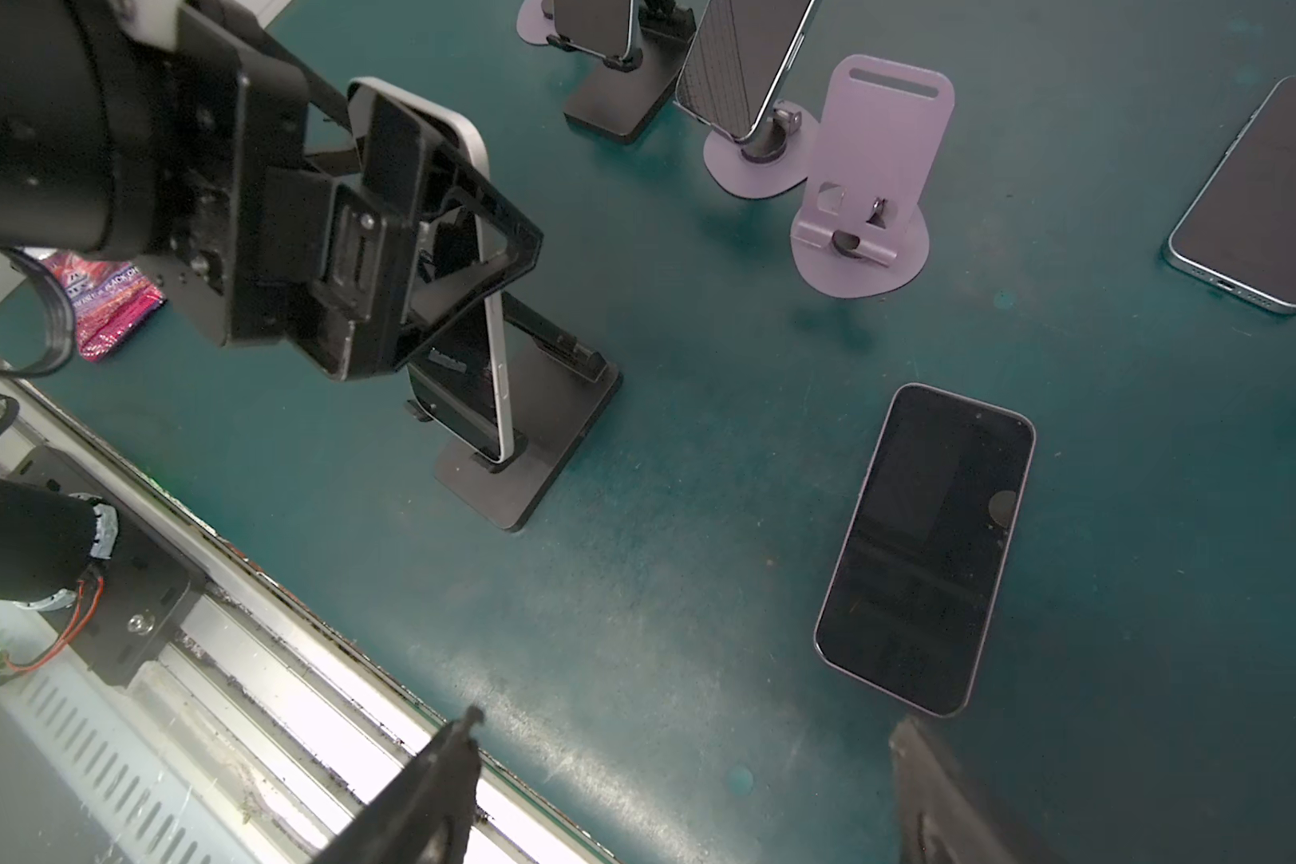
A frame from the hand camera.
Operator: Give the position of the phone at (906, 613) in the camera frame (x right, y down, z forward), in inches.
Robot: (4.1, 3.0, 10.2)
